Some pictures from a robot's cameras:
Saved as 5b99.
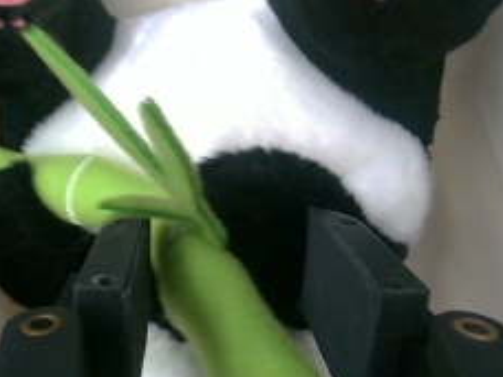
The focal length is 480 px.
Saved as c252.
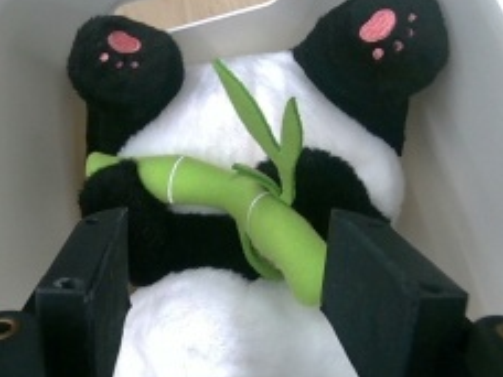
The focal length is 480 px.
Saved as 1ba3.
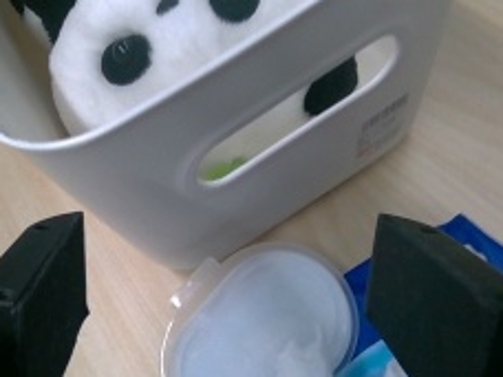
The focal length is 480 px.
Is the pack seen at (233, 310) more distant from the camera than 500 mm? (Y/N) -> N
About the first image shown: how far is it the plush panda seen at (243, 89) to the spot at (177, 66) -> 20 mm
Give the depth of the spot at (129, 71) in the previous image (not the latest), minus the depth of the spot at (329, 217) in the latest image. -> -77 mm
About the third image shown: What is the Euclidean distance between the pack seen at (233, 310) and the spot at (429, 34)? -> 128 mm
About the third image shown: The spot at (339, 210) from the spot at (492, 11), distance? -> 152 mm
